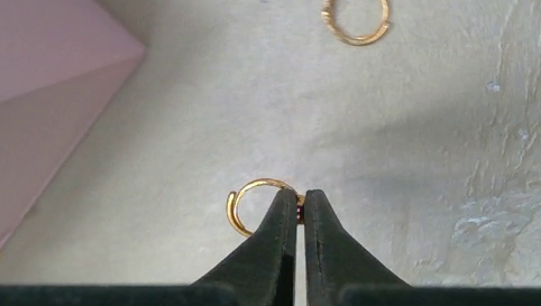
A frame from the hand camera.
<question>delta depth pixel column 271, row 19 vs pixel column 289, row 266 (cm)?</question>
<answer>roughly 7.4cm</answer>
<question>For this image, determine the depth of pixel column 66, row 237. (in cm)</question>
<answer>roughly 22.8cm</answer>
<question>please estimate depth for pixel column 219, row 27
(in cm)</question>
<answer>roughly 17.1cm</answer>
